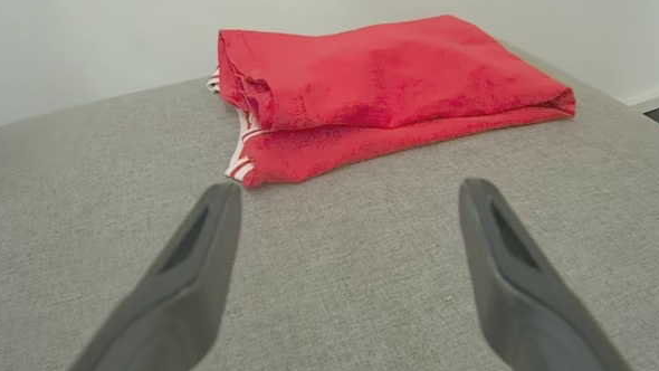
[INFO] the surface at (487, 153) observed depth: 0.30 m
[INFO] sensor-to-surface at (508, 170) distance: 0.29 m
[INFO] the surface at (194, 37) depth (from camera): 0.59 m
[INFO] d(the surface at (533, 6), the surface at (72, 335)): 0.65 m
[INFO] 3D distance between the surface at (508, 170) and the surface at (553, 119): 0.07 m
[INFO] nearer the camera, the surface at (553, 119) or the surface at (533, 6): The surface at (553, 119)
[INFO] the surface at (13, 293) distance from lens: 0.25 m
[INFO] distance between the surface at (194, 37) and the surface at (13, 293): 0.40 m
